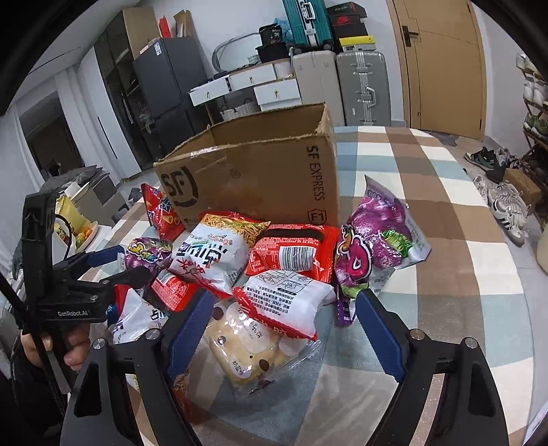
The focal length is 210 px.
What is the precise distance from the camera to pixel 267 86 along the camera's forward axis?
133.4 cm

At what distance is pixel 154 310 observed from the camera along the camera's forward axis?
0.131 m

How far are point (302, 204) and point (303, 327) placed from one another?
0.116m

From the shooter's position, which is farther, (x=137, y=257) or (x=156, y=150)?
(x=156, y=150)

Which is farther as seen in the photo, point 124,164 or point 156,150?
point 124,164

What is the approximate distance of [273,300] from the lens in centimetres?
11.4

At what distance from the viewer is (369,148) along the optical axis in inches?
13.46

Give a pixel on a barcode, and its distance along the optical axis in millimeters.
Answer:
[295,254], 161 millimeters

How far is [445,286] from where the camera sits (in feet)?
0.439

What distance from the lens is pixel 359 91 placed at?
1.161m

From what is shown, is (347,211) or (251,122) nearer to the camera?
(347,211)

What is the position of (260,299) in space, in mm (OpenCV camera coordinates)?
(-14, 36, 118)

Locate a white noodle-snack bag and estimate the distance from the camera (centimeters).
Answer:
(216, 250), 16.3 centimeters

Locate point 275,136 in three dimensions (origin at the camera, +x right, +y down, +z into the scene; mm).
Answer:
(-14, -155, 296)

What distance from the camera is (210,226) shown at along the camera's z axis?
0.623 ft

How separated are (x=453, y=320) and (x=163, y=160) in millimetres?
334

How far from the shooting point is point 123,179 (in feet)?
8.846

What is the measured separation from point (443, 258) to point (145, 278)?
0.276 metres

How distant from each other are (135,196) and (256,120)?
210.9 centimetres

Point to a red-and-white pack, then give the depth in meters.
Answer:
(284, 302), 0.111 meters
